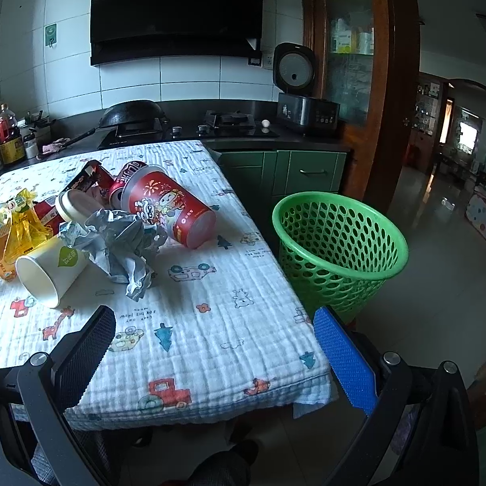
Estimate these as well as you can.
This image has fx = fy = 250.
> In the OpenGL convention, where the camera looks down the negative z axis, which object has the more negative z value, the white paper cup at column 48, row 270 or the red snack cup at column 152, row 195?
the red snack cup
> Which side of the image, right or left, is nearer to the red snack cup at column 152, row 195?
left
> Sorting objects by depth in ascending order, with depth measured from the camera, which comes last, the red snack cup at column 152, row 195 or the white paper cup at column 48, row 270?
the red snack cup
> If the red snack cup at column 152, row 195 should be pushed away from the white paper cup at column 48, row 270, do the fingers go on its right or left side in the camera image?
left
